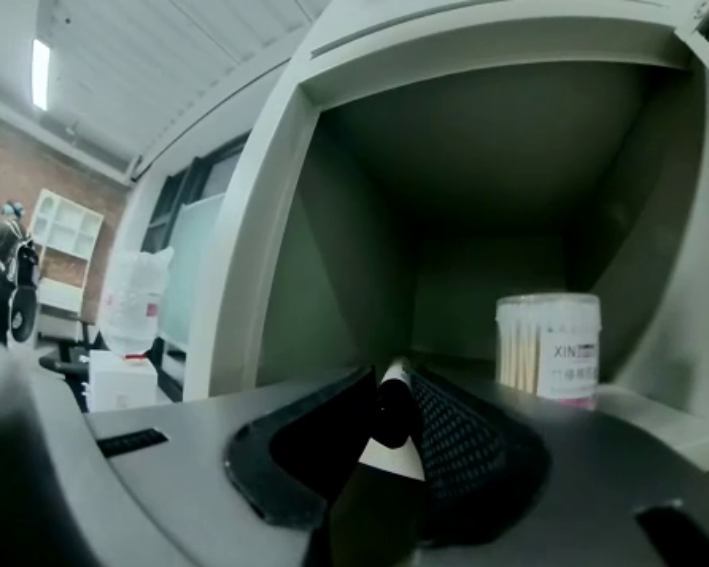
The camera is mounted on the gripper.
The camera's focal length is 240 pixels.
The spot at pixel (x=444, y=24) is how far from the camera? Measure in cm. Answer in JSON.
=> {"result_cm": 7.9}
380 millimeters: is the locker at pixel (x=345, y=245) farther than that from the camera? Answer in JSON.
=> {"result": false}
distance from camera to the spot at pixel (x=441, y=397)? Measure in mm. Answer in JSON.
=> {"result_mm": 84}
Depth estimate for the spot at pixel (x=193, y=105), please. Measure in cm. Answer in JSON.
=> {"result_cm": 168.6}
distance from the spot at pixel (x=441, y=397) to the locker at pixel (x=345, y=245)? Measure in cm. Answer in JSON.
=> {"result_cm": 19.0}
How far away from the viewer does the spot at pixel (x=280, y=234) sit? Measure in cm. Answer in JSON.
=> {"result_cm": 13.7}
